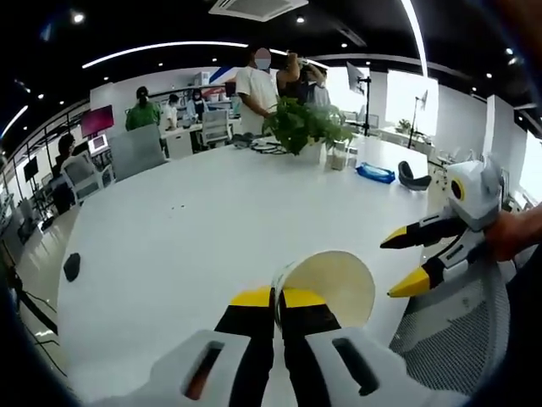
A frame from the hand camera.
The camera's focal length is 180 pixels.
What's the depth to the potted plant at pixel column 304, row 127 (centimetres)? 67 centimetres
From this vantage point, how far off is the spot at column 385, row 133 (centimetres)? 262 centimetres
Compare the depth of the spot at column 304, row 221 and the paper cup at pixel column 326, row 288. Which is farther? the spot at column 304, row 221
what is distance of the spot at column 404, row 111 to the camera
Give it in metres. 3.67 metres
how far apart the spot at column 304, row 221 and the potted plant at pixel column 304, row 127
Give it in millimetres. 422 millimetres
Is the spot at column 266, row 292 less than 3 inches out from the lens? no
